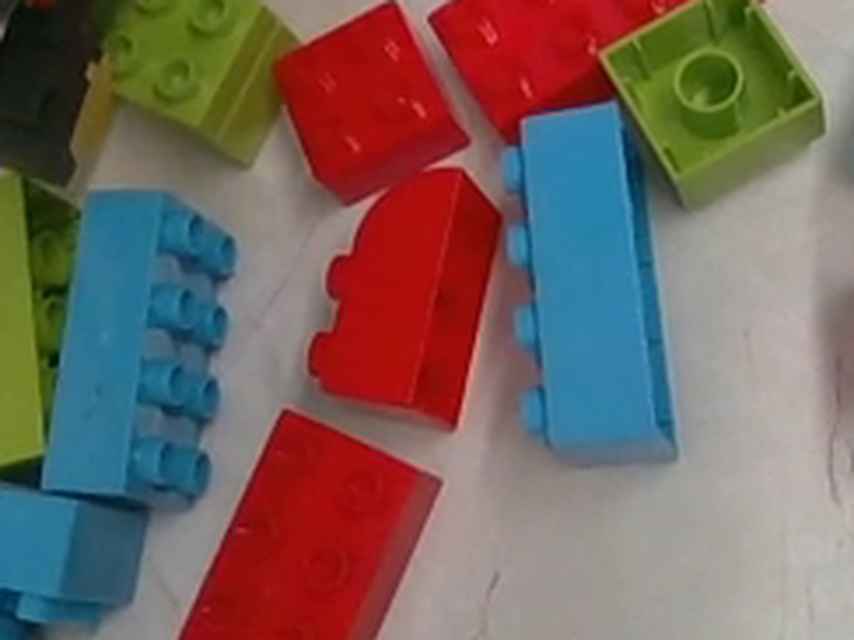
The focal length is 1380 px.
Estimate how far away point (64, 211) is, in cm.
31.7
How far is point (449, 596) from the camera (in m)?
0.272
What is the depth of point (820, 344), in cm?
26.3
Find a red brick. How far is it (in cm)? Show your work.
Location: (299, 585)
Endpoints: (211, 562), (377, 637)
Apparent size = √((377 − 211)² + (637 − 562)²) = 182 px
Physical size ≈ 3.6 cm
Distance from the camera = focal length × physical size / apparent size = 1380 × 3.6 / 182 = 27.3 cm
